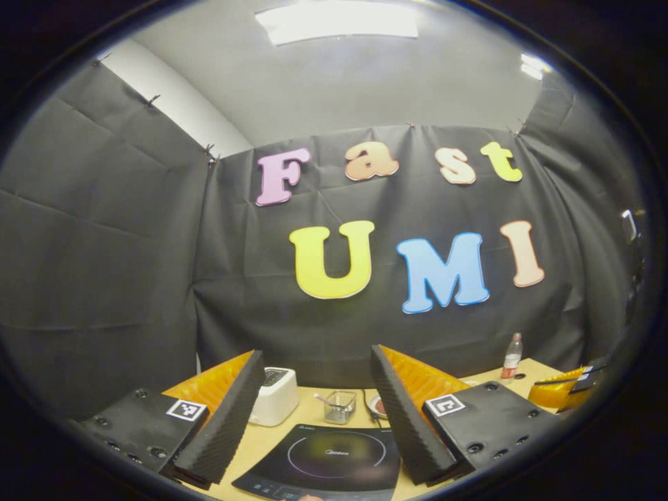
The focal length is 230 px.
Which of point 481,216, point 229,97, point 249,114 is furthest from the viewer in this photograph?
point 249,114

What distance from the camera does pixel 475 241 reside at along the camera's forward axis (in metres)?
0.827

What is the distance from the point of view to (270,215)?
103.0cm

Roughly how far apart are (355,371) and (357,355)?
3.32 inches

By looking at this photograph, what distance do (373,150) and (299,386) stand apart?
1.340 m

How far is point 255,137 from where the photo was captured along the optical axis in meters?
2.535

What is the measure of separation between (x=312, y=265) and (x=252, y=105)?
8.083ft

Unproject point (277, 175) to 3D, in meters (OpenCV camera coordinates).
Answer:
(-0.291, -0.456, 1.099)

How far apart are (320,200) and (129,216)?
0.864 meters

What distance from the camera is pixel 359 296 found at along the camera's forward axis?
855 mm

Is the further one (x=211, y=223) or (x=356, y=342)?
(x=211, y=223)

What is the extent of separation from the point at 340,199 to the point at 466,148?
0.817 meters

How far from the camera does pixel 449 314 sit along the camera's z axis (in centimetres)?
77.1

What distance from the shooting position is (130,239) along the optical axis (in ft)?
1.970

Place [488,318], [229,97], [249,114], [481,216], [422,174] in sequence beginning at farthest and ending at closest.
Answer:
[249,114] → [229,97] → [422,174] → [481,216] → [488,318]

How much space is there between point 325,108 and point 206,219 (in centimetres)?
210.3

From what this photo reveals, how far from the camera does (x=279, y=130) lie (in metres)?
2.450

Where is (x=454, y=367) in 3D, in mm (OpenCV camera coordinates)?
(510, 535, 697)

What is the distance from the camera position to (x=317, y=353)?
0.822 m

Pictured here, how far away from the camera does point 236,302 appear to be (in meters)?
0.912

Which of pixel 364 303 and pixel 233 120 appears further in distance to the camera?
pixel 233 120

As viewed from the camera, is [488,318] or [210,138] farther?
[210,138]

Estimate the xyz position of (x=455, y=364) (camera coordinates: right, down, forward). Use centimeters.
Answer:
(51.4, 51.8, 70.1)
